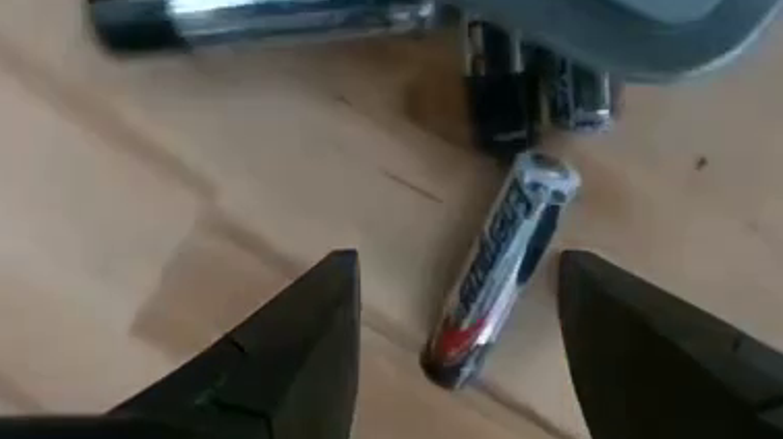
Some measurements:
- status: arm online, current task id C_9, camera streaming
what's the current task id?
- it's C_9
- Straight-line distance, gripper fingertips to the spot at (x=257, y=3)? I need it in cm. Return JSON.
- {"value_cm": 5.4}
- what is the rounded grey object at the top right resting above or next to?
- it's right next to some dark and silver batteries.
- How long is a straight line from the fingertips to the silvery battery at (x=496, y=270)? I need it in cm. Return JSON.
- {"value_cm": 0.9}
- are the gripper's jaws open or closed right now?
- open
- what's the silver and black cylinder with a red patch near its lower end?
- a battery
